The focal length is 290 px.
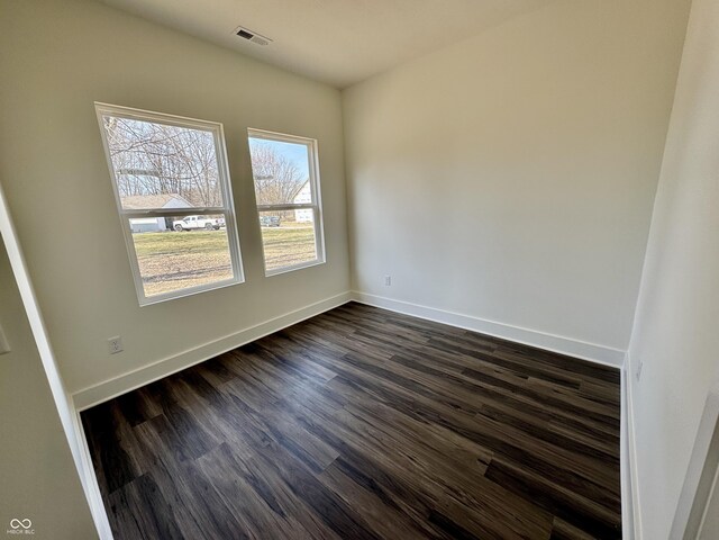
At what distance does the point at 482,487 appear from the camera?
1.40 metres

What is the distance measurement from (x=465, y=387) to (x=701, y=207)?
64.6 inches

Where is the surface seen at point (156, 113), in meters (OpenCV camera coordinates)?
(-1.59, -1.23, 2.24)

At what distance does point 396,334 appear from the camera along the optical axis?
3.05m

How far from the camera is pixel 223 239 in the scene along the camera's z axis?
277 centimetres

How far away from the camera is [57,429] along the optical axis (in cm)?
82

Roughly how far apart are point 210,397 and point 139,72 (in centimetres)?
247

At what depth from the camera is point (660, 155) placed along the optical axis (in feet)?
6.38

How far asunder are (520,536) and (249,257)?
9.14 feet

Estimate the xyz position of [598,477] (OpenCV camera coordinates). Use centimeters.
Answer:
(118, 103, 142)

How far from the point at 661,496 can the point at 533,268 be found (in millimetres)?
1958

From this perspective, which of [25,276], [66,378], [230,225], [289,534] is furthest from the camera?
[230,225]

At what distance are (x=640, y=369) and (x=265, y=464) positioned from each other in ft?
7.08

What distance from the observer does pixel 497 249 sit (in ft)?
9.05

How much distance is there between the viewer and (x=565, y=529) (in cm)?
121

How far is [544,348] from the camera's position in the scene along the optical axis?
8.61 ft

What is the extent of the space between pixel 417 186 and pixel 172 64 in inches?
95.3

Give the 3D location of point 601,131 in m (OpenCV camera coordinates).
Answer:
(1.78, -1.02, 2.11)

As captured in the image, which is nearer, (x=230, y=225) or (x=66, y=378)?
(x=66, y=378)

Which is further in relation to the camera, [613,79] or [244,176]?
[244,176]

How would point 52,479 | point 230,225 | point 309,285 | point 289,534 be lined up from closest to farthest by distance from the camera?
1. point 52,479
2. point 289,534
3. point 230,225
4. point 309,285

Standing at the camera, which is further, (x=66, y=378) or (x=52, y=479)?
(x=66, y=378)

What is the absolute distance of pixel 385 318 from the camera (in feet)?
11.4
